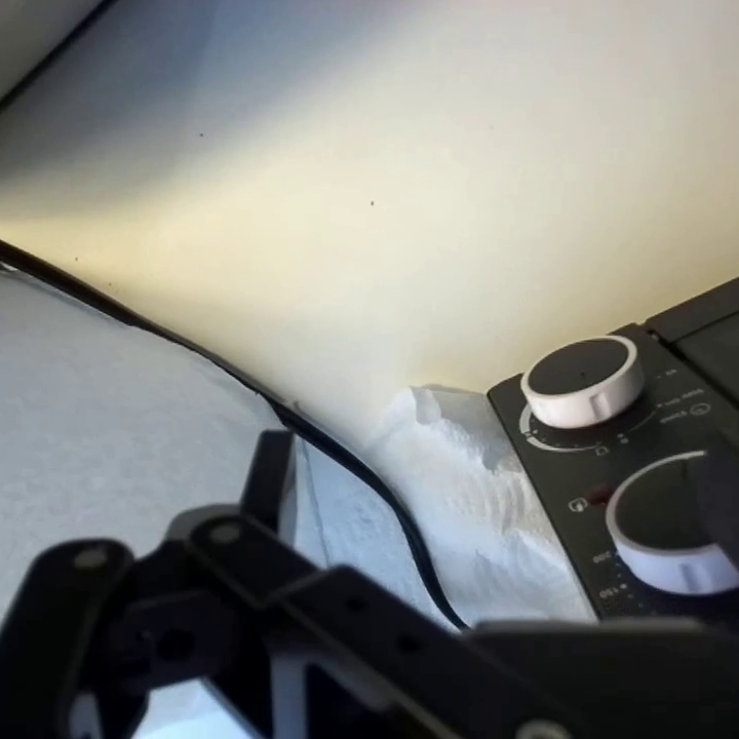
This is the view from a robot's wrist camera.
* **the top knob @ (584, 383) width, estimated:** 3.9 cm
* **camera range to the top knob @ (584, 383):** 25.6 cm
